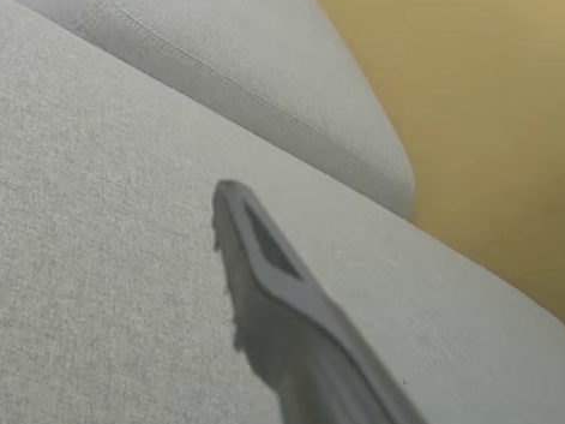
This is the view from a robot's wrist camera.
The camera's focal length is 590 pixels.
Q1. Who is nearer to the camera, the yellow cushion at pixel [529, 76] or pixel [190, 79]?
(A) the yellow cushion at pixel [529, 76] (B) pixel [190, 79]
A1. B

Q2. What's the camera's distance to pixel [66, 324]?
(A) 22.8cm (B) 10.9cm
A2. A

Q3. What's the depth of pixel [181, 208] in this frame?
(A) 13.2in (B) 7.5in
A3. A

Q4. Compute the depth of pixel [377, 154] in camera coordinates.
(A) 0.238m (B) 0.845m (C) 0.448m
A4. B

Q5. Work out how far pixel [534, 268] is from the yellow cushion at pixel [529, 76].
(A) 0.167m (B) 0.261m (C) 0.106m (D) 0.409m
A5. B

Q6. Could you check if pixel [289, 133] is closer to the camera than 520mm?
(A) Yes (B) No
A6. B

